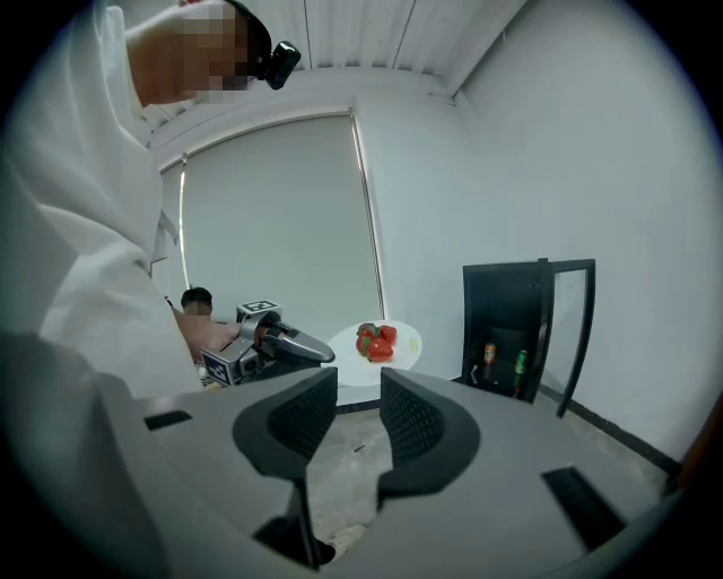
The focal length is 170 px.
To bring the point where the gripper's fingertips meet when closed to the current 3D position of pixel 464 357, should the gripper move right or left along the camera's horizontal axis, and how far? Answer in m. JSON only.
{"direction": "right", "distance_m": 0.593}

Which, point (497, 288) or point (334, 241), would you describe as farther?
point (334, 241)

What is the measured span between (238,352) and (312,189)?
1.271 meters

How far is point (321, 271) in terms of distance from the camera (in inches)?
47.18

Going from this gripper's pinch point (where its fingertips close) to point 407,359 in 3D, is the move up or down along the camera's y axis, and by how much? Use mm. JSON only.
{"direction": "down", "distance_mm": 45}

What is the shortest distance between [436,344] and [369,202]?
3.918 ft

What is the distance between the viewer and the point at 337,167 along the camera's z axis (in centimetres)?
114.6

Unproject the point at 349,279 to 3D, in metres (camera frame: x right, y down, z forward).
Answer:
(-0.086, -0.051, 1.223)

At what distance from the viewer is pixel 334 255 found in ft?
3.929

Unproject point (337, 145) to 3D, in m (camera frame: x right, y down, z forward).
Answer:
(-0.194, -1.128, 1.126)

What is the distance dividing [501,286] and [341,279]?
1.006 meters

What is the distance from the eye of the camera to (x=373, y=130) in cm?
109.1

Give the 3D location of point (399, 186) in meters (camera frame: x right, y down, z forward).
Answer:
(0.278, -0.741, 1.133)

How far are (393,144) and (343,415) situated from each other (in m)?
2.242

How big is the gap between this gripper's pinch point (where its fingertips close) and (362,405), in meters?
1.467

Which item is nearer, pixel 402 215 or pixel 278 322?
pixel 278 322

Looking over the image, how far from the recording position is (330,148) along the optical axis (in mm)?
1124

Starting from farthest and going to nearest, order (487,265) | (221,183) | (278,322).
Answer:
(221,183) → (487,265) → (278,322)

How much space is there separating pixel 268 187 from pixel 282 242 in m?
0.465

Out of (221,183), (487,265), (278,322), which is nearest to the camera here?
(278,322)

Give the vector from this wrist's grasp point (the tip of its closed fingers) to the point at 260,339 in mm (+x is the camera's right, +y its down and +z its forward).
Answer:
(-141, 25, 117)

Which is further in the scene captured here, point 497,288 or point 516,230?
point 516,230

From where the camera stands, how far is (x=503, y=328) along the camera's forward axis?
840 mm

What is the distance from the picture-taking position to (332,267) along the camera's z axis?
1203 millimetres

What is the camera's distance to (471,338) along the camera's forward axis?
2.674ft

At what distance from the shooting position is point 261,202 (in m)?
1.104

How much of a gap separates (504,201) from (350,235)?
4.405ft
